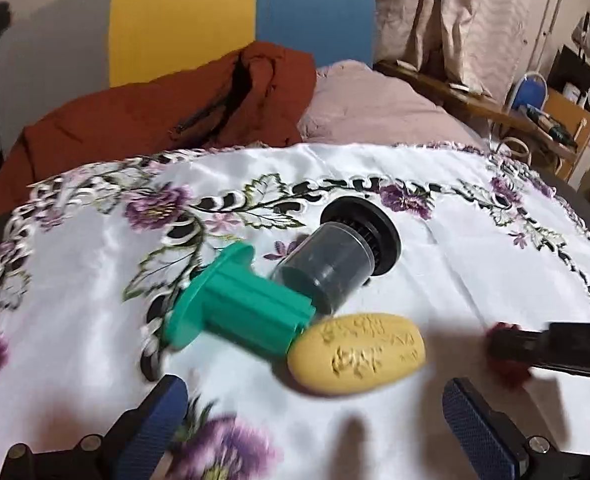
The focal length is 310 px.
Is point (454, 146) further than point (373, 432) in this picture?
Yes

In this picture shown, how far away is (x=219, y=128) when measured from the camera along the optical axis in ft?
1.771

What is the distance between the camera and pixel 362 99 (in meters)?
0.560

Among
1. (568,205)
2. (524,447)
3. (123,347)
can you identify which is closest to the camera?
(524,447)

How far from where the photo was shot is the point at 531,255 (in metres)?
0.266

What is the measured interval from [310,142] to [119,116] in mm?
381

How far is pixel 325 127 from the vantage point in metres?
0.532

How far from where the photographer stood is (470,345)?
17.4 cm

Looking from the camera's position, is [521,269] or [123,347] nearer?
[123,347]

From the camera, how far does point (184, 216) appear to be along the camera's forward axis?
240 millimetres

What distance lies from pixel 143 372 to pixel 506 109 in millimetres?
1435

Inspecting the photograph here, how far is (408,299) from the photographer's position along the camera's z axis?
0.657 ft

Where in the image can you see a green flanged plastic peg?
[237, 305]

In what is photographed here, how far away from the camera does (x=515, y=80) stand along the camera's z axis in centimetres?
127.2

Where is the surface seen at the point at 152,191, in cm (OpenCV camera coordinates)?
(-13.5, -5.0, 26.8)

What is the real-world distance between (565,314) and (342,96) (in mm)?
546

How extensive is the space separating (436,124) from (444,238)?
38.1 centimetres

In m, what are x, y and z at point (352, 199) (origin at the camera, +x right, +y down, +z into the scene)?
(0.036, -0.026, 0.191)
